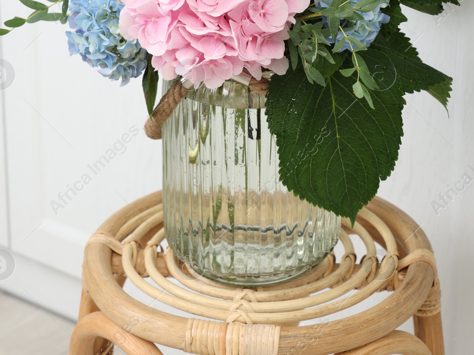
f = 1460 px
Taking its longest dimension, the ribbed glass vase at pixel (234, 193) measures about 22 centimeters.
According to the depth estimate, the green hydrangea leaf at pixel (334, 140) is 130 centimeters from the camera.
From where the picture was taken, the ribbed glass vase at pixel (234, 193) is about 142 centimeters away.
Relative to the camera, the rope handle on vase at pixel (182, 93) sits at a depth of 140 centimeters.
